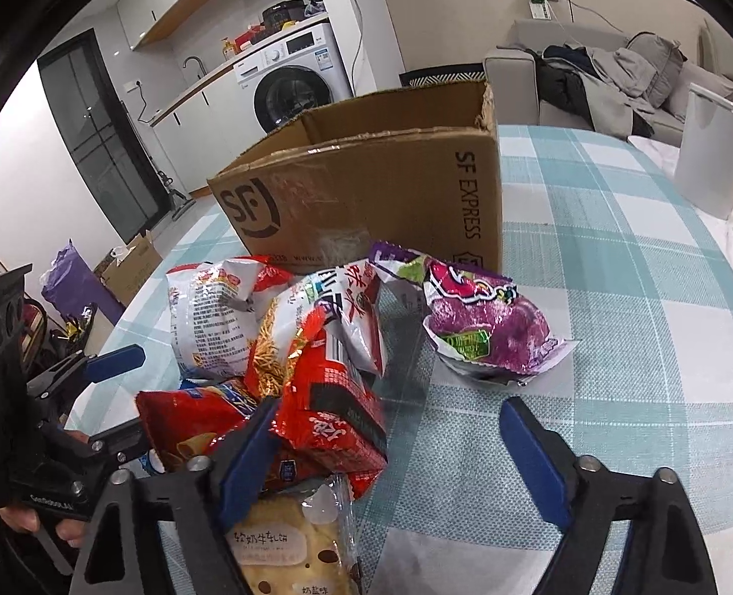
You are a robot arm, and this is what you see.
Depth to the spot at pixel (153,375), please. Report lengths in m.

0.259

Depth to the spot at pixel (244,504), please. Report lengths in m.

0.068

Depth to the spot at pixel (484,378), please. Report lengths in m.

0.148

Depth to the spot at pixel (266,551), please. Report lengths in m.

0.109

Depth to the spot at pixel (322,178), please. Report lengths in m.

0.185

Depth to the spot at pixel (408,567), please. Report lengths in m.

0.105

